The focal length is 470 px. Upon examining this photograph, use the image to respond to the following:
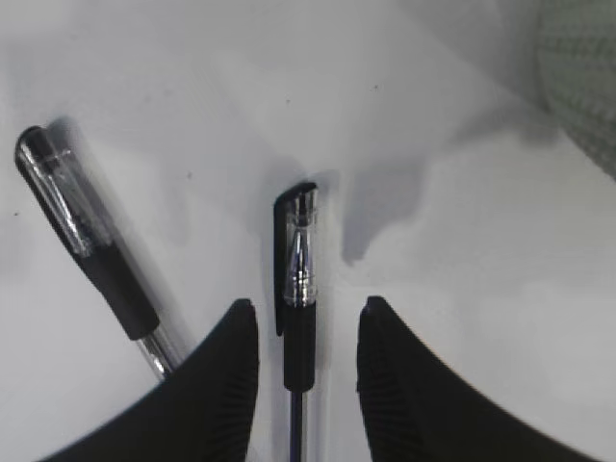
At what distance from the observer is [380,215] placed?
143 millimetres

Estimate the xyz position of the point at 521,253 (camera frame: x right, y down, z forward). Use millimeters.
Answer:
(65, 13, 147)

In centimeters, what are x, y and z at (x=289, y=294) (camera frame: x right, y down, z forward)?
(-0.6, 2.5, 14.3)

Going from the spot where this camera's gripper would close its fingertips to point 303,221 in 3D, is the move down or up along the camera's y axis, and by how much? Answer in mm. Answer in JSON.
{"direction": "up", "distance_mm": 23}

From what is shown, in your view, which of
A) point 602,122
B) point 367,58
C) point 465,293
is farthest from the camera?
point 465,293

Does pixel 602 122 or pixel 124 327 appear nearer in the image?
pixel 602 122

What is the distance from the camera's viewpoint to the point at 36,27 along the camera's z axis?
0.425 feet

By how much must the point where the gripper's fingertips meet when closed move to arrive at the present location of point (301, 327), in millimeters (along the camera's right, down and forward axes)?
(-1, 10, 25)

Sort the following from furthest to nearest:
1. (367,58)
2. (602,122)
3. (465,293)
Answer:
(465,293) > (367,58) > (602,122)

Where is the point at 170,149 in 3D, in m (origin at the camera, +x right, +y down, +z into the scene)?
(-0.041, -0.018, 0.138)

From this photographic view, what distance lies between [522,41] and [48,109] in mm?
133

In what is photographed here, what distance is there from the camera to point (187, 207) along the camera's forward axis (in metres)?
0.144

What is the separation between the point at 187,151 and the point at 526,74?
9.8 centimetres

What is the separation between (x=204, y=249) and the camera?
0.148 meters

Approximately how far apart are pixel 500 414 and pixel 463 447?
13mm

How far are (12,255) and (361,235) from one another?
10.9 centimetres

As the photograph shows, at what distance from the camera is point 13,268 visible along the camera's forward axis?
0.494 feet

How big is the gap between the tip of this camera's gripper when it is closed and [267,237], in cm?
3.3

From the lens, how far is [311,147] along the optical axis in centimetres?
13.8

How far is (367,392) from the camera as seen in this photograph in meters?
0.106

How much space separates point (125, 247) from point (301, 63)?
78 mm

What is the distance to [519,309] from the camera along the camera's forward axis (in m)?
0.152

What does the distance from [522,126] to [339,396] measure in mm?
105

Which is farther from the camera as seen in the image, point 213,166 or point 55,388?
point 55,388

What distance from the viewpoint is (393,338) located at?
9.4 centimetres

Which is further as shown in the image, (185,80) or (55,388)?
(55,388)

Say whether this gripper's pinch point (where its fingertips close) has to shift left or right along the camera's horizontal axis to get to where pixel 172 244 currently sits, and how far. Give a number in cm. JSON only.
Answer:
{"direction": "left", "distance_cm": 4.2}
